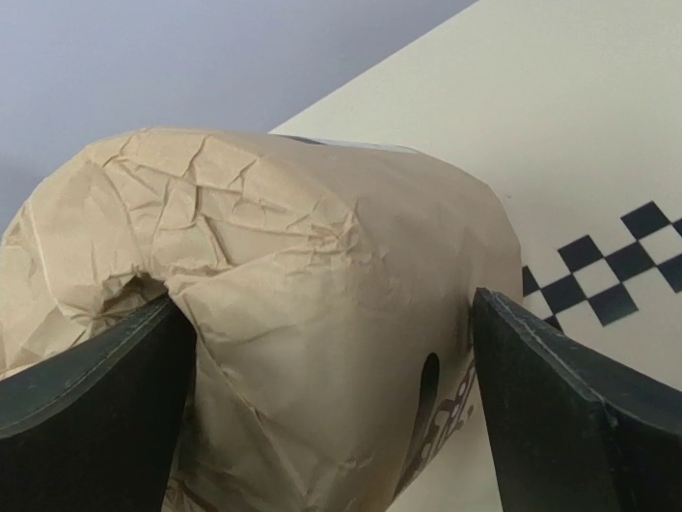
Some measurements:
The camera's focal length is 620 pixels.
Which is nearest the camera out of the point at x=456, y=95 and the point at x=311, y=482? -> the point at x=311, y=482
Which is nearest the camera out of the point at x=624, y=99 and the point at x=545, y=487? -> the point at x=545, y=487
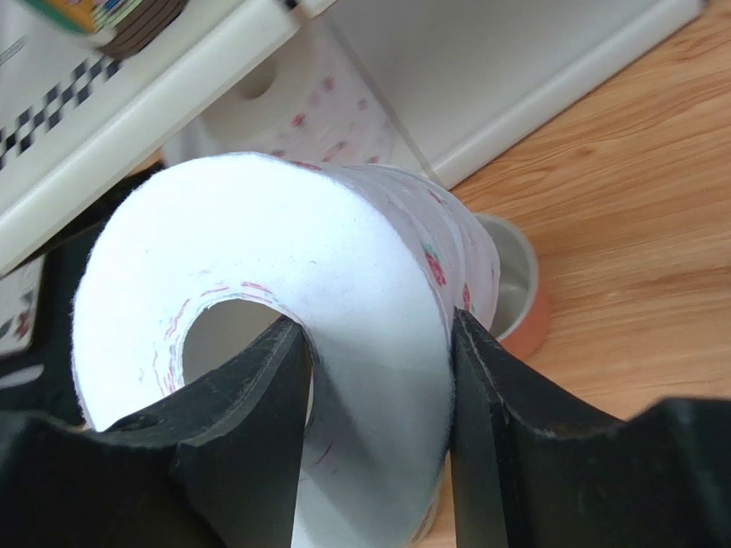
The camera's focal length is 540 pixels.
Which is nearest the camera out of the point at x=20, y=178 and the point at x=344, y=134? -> the point at x=20, y=178
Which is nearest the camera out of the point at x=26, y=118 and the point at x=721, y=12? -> the point at x=26, y=118
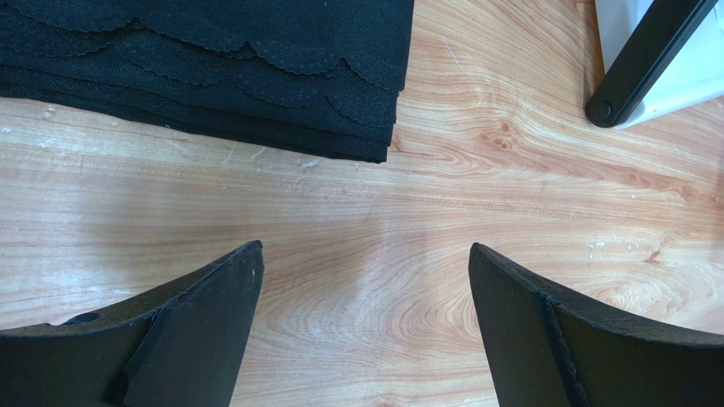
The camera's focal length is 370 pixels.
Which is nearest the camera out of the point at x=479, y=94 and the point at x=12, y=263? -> the point at x=12, y=263
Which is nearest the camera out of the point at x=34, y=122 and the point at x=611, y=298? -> the point at x=34, y=122
